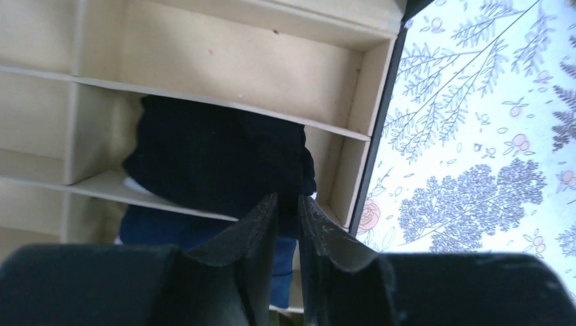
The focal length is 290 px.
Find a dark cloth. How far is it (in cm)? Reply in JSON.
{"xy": [219, 155], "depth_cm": 16.3}
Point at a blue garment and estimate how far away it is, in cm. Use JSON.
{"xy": [153, 227], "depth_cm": 16.6}
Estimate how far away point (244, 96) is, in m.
0.201
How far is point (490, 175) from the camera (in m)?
0.239
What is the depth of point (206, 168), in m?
0.161
